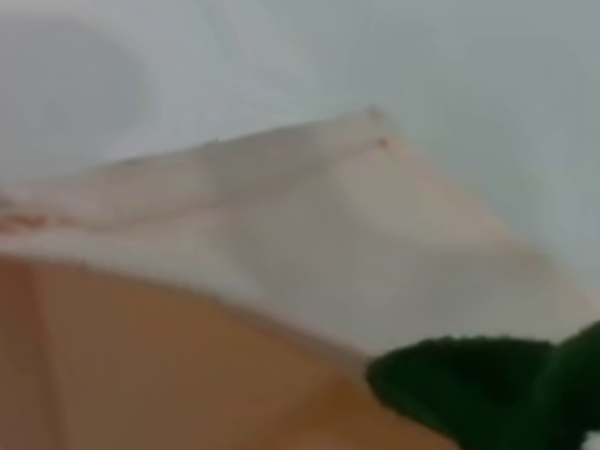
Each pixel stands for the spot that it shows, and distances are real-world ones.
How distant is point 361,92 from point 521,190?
0.208 ft

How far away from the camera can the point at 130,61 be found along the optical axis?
402 millimetres

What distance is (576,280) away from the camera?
0.40 m

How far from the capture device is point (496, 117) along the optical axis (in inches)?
17.29

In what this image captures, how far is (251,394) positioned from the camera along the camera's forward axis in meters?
0.33

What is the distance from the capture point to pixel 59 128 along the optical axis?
1.231 feet

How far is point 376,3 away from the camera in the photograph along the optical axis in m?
0.46

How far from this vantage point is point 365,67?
435 mm

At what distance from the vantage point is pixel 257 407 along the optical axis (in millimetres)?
326

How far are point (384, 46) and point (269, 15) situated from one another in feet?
0.14

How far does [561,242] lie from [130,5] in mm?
163

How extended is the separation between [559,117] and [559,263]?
0.07 metres

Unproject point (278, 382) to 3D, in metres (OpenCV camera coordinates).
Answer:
(-0.006, 0.041, 0.329)

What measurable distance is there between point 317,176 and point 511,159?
79 mm

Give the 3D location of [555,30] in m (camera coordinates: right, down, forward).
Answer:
(0.099, -0.076, 0.484)

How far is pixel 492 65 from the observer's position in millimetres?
458

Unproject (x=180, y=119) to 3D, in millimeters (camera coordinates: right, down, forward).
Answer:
(-37, -33, 391)

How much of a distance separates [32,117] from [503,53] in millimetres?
182
